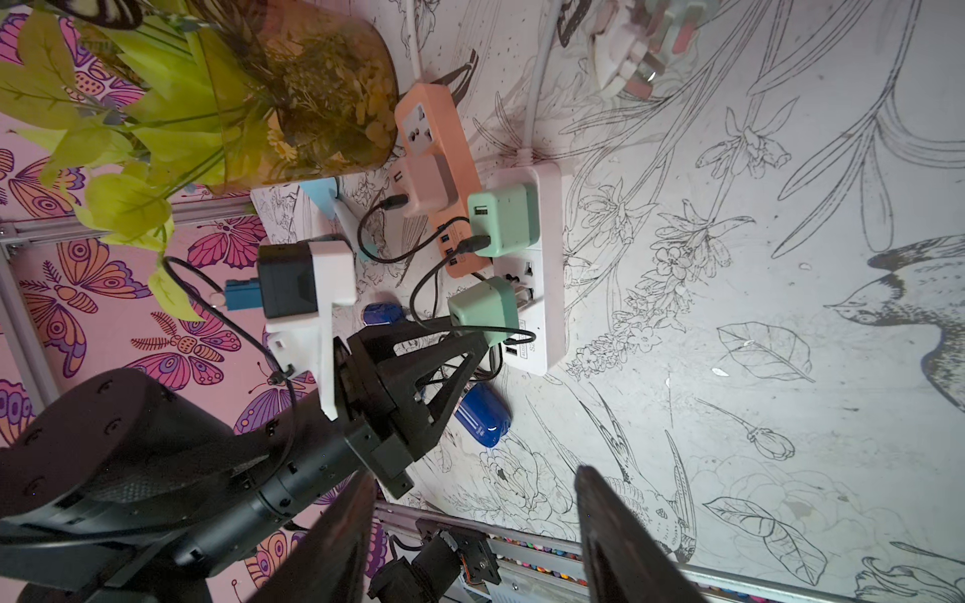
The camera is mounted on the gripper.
> I'd like to know the width of the plug @ (420, 177). In millimetres, please. No need to be exact. Don't use digits.
Forty-nine millimetres
> Measure how far the white power strip @ (534, 265) and the plug @ (420, 177) are from each other. In millimetres, please. No need to be exact. Don't use digits.
One hundred ten millimetres
> distance camera the plug @ (420, 177)
In millimetres, please. No need to be exact. Don't use digits.
Two hundred sixty-six millimetres
> Tell me the distance from the camera to the white power strip @ (534, 265). In millimetres, please. No need to be exact. Don't use digits.
Two hundred fifty-eight millimetres
